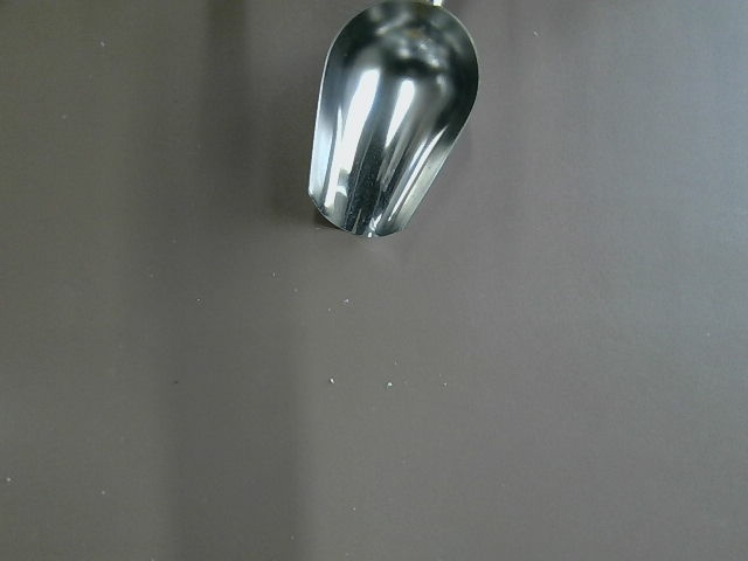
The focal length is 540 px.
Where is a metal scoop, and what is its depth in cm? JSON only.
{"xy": [399, 90], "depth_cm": 35.0}
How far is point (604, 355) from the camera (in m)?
0.370
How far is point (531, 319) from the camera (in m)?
0.370
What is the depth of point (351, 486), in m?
0.366
